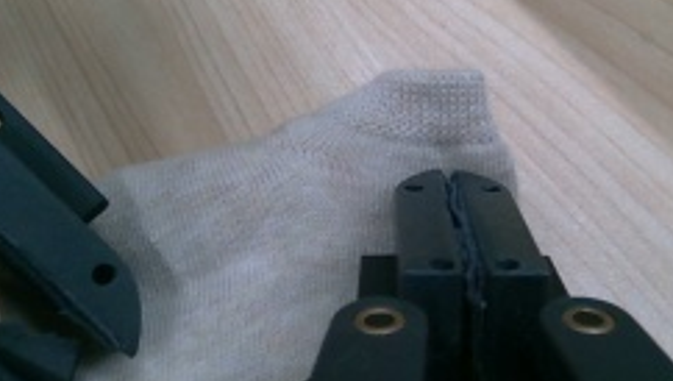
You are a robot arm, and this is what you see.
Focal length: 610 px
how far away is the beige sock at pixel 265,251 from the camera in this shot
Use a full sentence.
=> The distance between the lens and the beige sock at pixel 265,251 is 9.3 centimetres.
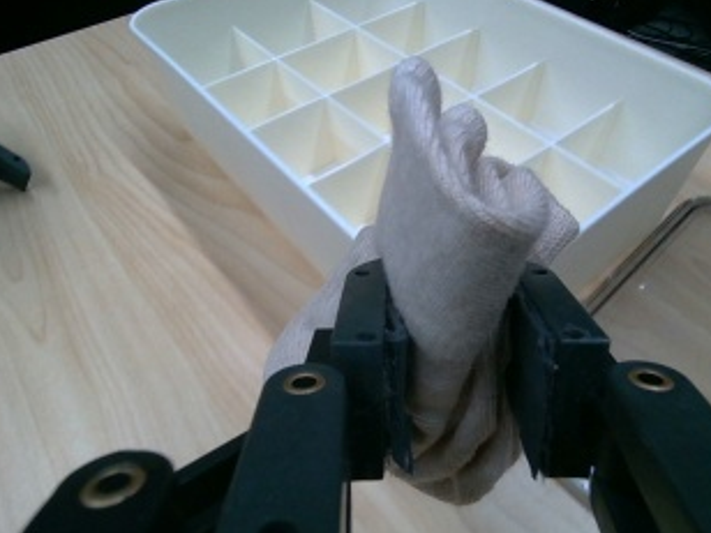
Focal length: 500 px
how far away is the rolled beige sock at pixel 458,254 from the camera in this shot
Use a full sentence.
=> The distance between the lens and the rolled beige sock at pixel 458,254 is 7.2 centimetres.
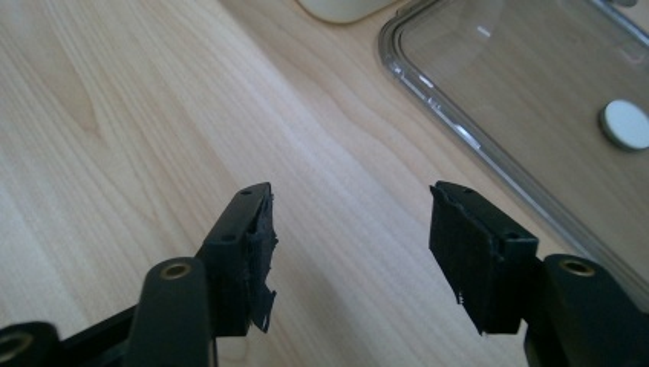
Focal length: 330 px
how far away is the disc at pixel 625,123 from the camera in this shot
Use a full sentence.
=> The distance between the lens and the disc at pixel 625,123 is 21.3 centimetres.
